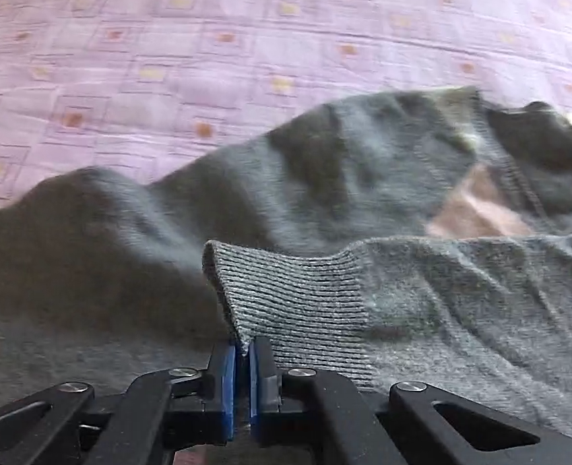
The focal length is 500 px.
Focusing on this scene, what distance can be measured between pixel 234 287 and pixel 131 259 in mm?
83

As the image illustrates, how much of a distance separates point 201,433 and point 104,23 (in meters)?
0.326

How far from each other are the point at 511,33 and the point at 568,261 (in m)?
0.203

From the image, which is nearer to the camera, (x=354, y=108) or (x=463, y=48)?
(x=354, y=108)

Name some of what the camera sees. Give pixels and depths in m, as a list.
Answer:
- pink patterned bed sheet (181,7): 0.339 m
- grey argyle sweater (384,187): 0.251 m

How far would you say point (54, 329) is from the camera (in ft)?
0.669

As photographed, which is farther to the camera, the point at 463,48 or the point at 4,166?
the point at 463,48

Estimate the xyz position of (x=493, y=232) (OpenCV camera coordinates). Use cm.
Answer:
(10.5, 0.0, 23.9)

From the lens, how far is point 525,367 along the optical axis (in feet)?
0.671

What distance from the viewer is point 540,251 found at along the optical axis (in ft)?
0.733

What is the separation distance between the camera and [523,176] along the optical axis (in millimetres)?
256

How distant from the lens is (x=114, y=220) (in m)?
0.212

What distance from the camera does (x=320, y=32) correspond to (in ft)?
1.065

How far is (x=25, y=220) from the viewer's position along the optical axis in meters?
0.219

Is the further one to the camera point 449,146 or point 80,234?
point 449,146

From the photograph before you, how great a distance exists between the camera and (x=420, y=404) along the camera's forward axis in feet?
0.297

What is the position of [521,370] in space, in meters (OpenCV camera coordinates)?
(0.108, 0.062, 0.204)

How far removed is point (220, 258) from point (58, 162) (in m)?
0.167
